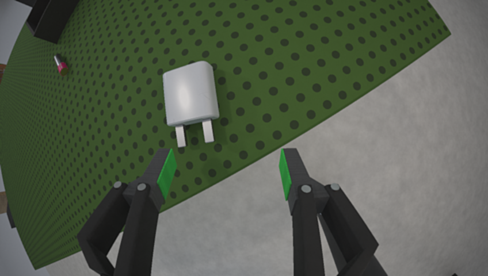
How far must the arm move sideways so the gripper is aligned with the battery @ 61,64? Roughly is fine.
Left by 24 centimetres
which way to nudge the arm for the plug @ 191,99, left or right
Left
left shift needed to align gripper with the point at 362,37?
No
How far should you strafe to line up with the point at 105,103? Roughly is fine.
Left by 13 centimetres
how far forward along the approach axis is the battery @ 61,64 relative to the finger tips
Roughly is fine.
Approximately 12 centimetres
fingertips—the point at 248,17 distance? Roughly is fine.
Approximately 11 centimetres
